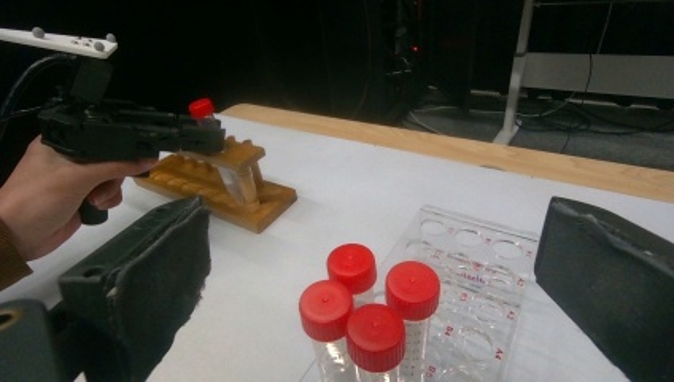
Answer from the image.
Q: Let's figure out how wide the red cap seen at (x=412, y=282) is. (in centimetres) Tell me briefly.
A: About 1.9 centimeters across.
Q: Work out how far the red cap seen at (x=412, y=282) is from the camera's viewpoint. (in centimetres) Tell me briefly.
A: About 13.2 centimeters from the camera.
